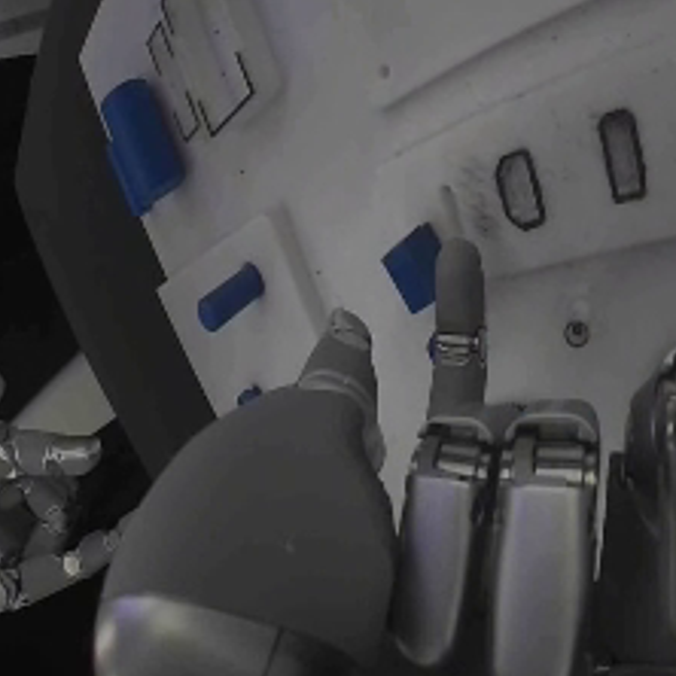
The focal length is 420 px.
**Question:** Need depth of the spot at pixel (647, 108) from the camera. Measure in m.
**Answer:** 0.095 m

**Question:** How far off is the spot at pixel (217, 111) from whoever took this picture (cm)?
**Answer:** 18.8 cm

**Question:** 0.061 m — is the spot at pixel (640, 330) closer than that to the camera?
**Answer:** nope

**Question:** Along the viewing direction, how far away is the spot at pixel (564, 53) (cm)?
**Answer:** 11.0 cm

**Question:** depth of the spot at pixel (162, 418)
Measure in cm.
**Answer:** 46.7 cm

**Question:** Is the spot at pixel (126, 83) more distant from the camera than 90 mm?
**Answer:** yep

